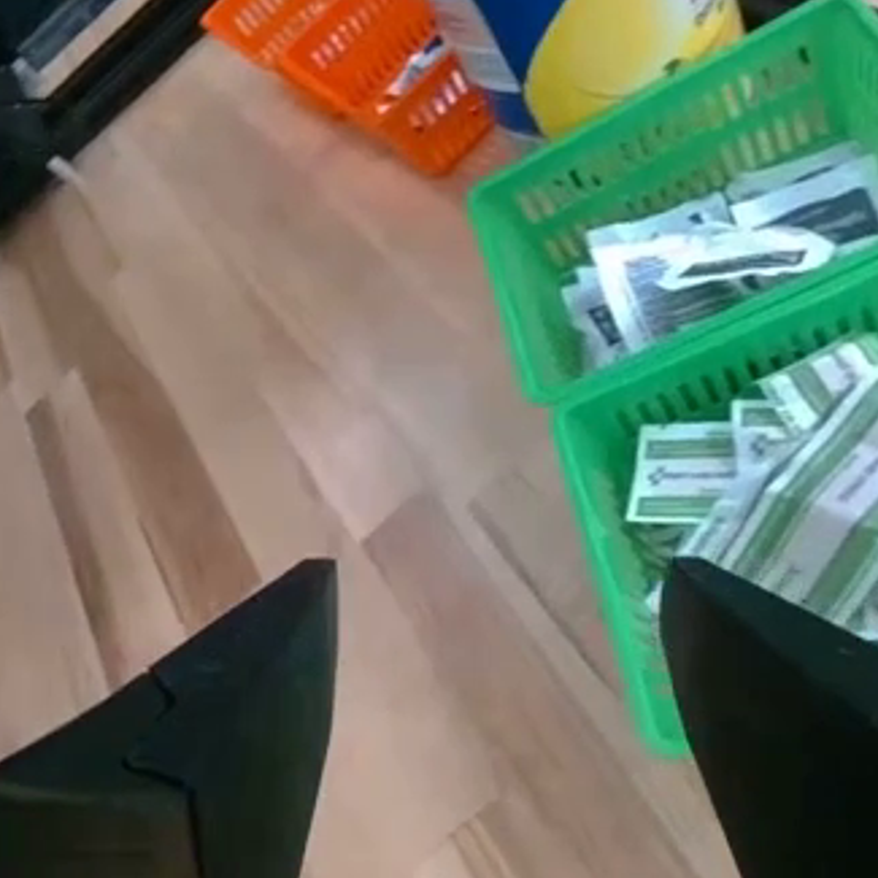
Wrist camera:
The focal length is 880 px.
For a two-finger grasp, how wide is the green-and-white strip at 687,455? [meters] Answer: 0.03 m
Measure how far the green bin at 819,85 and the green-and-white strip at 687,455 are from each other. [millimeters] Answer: 162 mm or so.
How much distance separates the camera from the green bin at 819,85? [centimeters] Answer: 32 cm, roughly.
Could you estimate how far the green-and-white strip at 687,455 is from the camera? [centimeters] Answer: Roughly 26 cm from the viewpoint.
